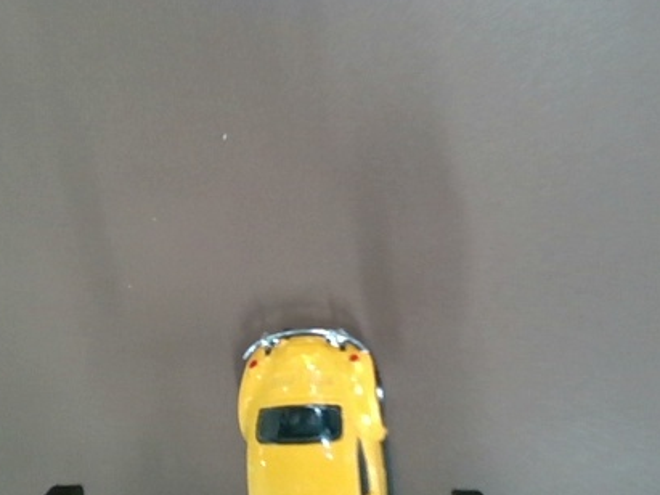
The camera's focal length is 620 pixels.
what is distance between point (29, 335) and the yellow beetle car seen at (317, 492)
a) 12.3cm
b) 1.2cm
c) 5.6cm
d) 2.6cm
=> a) 12.3cm
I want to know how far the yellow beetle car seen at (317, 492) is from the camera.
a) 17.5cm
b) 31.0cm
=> a) 17.5cm
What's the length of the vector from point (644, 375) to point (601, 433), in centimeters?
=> 2.3cm
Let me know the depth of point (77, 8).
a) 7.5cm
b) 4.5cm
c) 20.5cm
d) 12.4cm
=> c) 20.5cm
